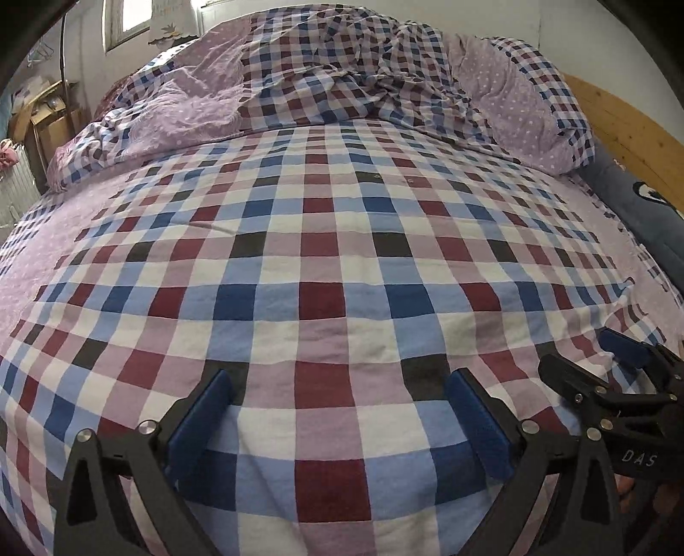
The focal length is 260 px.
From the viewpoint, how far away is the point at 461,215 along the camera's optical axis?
0.685 feet

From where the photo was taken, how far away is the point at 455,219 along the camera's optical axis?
0.204 meters

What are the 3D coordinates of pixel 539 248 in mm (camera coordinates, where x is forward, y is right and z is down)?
(195, 195, -47)

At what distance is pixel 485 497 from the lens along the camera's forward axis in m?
0.074

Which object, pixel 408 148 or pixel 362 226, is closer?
pixel 362 226

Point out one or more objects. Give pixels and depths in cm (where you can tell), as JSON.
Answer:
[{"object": "checked sheet", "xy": [321, 256], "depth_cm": 16.7}, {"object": "cluttered wooden shelf", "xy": [46, 115]}, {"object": "rumpled duvet", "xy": [342, 72], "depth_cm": 40.0}, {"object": "small window", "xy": [124, 21]}, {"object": "wooden headboard", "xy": [629, 128]}]

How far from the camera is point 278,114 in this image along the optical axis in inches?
14.83

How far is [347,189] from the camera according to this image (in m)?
0.222

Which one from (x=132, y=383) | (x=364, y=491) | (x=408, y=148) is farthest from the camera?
(x=408, y=148)

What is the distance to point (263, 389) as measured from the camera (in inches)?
4.34

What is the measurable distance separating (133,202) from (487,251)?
15.03 inches

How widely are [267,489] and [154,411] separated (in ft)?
0.208

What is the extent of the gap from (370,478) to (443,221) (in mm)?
192

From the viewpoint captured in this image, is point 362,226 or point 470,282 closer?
point 470,282

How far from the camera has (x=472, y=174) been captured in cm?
28.4

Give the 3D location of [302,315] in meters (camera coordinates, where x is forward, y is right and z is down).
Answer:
(0.138, -0.018, 0.010)

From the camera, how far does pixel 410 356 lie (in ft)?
0.408

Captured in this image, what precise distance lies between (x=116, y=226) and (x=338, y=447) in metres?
0.295
